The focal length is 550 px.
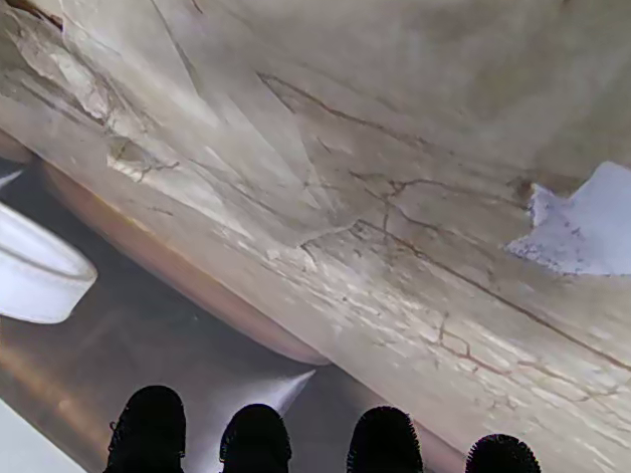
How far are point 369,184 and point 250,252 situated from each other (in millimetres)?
187

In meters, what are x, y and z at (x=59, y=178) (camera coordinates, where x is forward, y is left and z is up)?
(0.589, 0.286, 0.065)

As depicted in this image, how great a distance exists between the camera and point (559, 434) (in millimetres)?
258

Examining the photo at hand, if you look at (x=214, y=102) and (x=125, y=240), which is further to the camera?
(x=125, y=240)

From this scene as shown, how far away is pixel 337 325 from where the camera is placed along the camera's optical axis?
0.366m

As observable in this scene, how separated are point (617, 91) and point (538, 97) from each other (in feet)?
0.039

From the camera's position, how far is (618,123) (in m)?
0.089

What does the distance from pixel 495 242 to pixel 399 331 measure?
14.2 centimetres

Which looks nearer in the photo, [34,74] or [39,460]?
[34,74]

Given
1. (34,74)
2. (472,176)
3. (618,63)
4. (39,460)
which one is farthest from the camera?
(39,460)

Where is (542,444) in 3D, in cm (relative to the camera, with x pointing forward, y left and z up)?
(29.5, -11.6, -10.8)

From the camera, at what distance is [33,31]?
21.8cm

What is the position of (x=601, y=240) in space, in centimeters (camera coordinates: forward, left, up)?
(11.6, -5.6, -0.1)

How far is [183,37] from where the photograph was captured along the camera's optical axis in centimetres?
14.6

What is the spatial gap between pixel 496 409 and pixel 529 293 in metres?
0.158

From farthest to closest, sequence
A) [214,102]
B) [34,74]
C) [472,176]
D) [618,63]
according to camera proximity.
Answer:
[34,74] > [214,102] > [472,176] > [618,63]

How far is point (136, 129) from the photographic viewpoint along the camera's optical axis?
249 millimetres

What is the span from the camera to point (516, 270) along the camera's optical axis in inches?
5.82

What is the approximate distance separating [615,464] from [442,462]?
0.282m

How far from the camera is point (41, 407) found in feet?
1.603

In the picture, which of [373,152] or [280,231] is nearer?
[373,152]

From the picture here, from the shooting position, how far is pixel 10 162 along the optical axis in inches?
23.40

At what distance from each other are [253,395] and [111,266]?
0.199 metres
